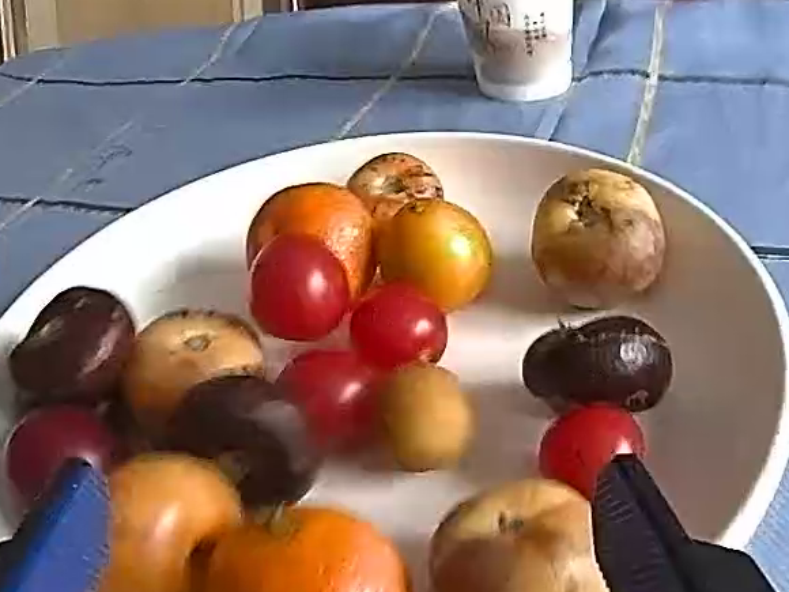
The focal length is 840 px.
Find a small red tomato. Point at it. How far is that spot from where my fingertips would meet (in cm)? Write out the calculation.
Where the fingertips would meet: at (362, 484), depth: about 12.9 cm
Small red tomato: at (299, 286), depth: about 26.0 cm
Ahead = object depth - fingertip depth = 26.0 - 12.9 = 13.1 cm
Right of the fingertips: about -1.8 cm
Down from the fingertips: about -2.6 cm
Straight-line distance = sqrt(ahead^2 + right^2 + down^2) = sqrt(13.1^2 + (-1.8)^2 + (-2.6)^2) = 13.5 cm
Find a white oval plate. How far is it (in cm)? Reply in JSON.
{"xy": [724, 428], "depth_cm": 20.4}
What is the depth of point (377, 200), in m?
0.310
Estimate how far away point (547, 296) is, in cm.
28.8
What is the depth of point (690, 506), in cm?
18.5
